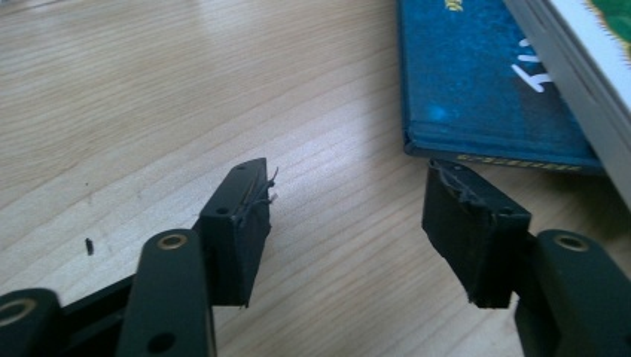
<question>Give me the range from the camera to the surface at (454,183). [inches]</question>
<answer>3.3</answer>
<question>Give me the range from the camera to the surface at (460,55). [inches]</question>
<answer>4.9</answer>
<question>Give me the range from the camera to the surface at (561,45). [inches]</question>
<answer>4.7</answer>
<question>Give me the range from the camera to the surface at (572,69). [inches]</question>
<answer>4.6</answer>
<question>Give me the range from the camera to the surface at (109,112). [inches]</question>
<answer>5.1</answer>
